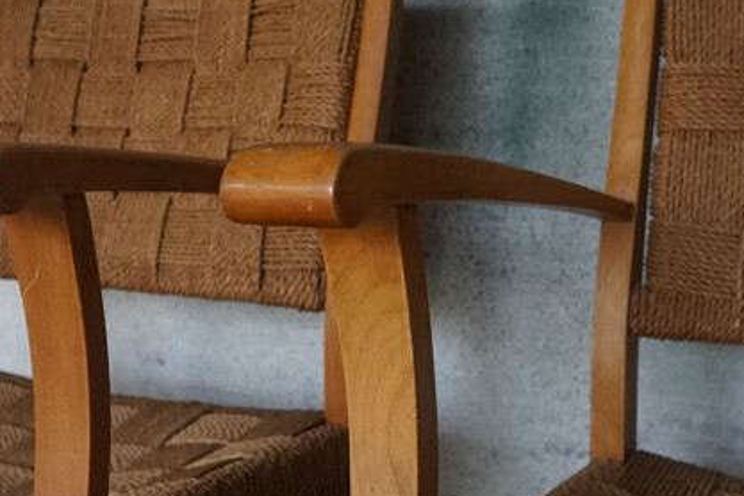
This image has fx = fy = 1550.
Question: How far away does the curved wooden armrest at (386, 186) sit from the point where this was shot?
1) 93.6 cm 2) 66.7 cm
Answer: 1

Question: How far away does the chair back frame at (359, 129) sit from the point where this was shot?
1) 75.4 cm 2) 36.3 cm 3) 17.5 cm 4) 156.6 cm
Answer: 4

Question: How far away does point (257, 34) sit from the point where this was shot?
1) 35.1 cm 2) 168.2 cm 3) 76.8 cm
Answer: 2

